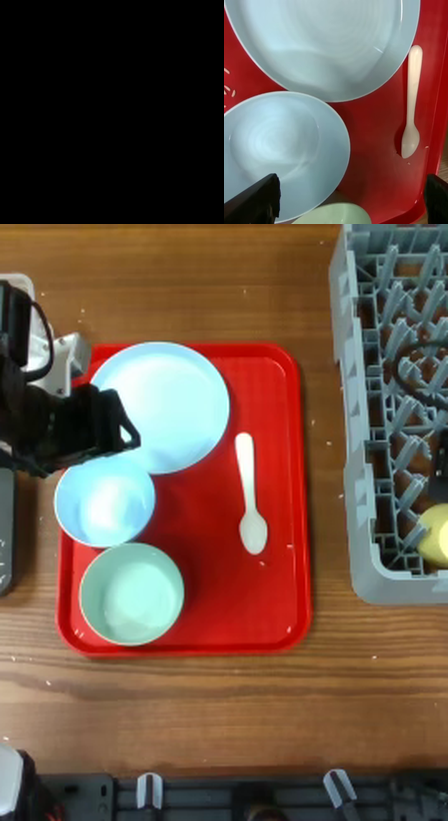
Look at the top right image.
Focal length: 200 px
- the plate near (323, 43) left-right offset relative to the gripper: left 0.030 metres
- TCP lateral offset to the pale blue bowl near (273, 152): left 0.081 metres
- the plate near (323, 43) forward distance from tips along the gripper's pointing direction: 0.138 metres
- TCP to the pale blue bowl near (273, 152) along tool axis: 0.095 metres
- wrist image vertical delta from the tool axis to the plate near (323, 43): up 0.046 metres
